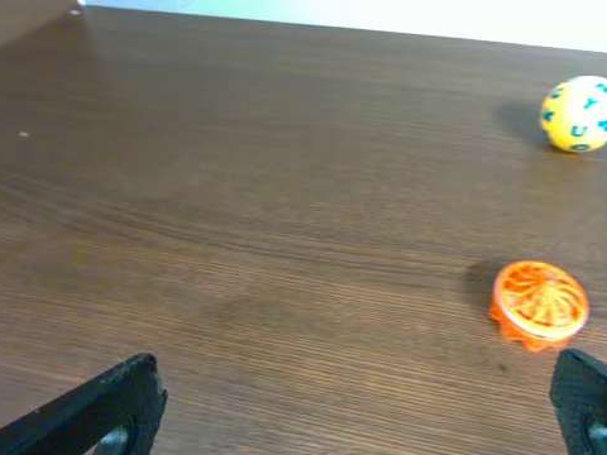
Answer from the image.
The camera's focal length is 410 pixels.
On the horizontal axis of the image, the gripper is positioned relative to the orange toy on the left.
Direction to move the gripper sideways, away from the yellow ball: left.
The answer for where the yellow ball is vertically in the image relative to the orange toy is up.
